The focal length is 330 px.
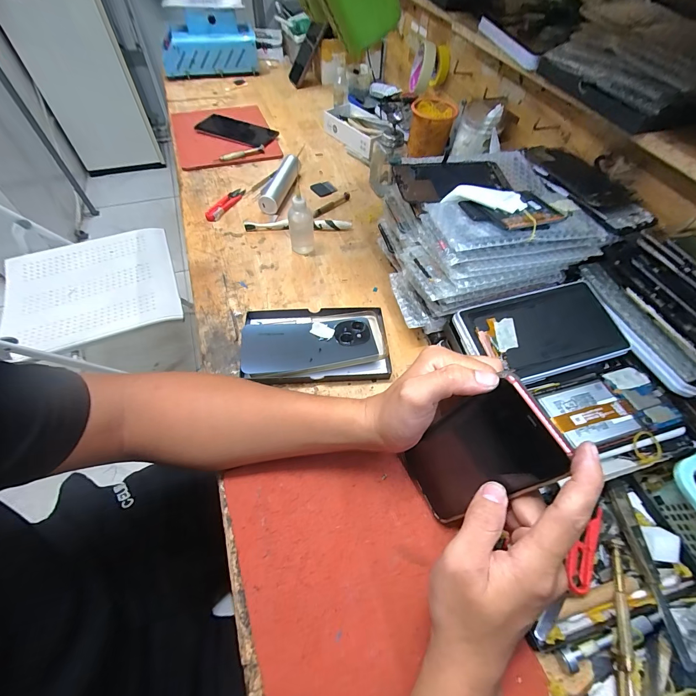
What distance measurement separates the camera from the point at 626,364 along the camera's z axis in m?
0.372

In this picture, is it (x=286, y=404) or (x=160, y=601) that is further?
(x=160, y=601)

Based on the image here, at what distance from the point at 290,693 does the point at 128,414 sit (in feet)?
0.842

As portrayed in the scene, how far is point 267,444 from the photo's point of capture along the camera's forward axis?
0.299 m

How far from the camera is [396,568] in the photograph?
291 millimetres

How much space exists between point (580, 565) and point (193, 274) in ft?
1.812

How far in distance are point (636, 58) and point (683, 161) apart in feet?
0.381

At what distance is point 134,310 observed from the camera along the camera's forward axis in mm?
775

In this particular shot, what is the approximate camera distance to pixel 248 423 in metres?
0.298

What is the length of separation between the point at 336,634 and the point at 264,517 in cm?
10.9

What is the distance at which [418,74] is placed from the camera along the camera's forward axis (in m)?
0.663

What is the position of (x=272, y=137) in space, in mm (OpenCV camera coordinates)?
(-156, -433, 673)

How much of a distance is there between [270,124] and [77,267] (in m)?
0.603

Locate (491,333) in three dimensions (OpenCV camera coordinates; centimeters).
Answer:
(16.4, -1.6, 37.3)

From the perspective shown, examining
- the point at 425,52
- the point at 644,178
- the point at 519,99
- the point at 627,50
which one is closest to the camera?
the point at 627,50

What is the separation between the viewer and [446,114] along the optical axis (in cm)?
58.7

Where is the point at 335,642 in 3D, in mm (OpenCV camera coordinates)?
(-10, 234, 259)

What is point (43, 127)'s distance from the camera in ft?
4.251

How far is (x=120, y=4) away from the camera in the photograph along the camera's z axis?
1.474 metres

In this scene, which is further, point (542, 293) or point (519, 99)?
point (519, 99)

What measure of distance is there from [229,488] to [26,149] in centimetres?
177.7

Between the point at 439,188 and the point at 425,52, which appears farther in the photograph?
the point at 425,52

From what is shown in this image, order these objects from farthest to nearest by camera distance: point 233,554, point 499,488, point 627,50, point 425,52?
point 425,52 > point 627,50 > point 233,554 > point 499,488
